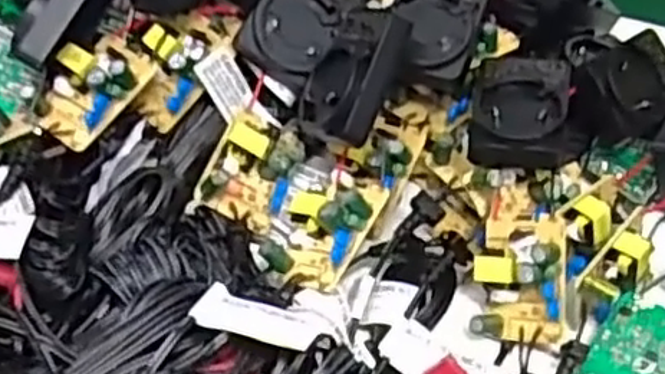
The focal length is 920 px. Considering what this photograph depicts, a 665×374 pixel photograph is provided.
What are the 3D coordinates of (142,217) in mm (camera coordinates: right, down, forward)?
(-77, 13, 385)

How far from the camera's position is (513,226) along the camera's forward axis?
1.218ft

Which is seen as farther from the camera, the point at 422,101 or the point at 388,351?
the point at 422,101

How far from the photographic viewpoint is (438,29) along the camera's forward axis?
400 millimetres

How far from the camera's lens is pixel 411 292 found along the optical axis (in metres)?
0.373

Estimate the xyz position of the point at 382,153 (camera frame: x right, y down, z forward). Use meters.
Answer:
(0.022, -0.014, 0.396)

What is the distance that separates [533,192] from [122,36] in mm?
200

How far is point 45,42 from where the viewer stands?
395 mm

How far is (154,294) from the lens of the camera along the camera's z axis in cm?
34.6

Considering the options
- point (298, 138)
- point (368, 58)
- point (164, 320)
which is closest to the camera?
point (164, 320)

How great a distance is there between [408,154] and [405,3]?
0.217ft

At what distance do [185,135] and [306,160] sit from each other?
55mm

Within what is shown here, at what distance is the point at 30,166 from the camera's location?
39.4cm

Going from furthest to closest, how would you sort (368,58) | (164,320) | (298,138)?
(298,138)
(368,58)
(164,320)

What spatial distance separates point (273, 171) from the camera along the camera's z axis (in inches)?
15.83

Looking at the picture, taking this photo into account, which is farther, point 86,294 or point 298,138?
point 298,138

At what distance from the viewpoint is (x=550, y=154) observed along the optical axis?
0.363m

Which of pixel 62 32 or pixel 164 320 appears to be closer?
pixel 164 320

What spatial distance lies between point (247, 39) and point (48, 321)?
141 mm

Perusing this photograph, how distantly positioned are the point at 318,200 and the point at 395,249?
39 mm

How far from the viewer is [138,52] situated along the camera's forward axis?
42.2 cm

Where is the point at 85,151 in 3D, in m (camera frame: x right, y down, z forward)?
(-0.104, -0.015, 0.406)

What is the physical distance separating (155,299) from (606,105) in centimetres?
20.4
